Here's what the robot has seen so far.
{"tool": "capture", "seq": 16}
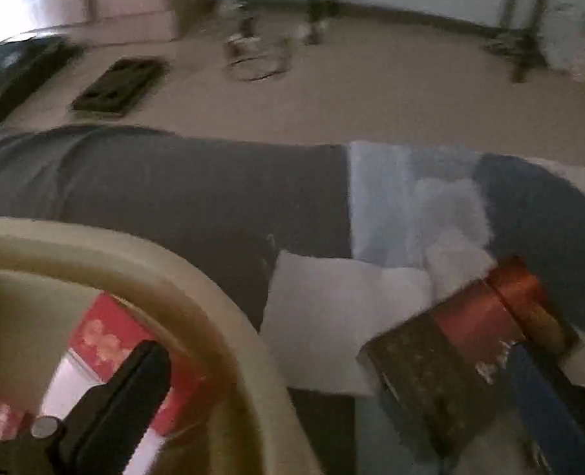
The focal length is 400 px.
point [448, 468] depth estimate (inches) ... 5.3
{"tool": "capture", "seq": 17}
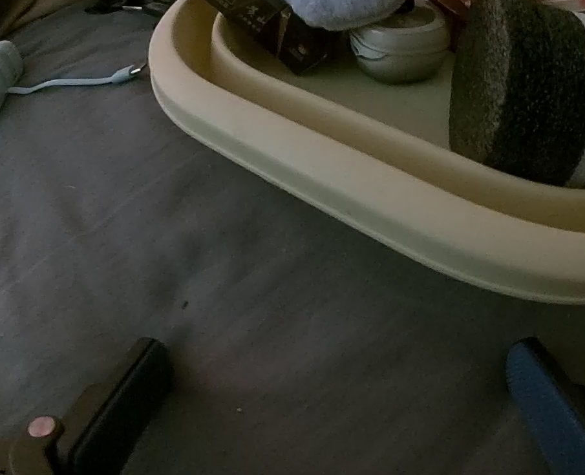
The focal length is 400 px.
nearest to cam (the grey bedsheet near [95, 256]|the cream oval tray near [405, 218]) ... cream oval tray
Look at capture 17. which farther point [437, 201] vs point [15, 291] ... point [15, 291]
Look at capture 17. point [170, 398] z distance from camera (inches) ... 3.9
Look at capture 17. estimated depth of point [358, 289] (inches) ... 4.4
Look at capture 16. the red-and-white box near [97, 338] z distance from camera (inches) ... 5.1
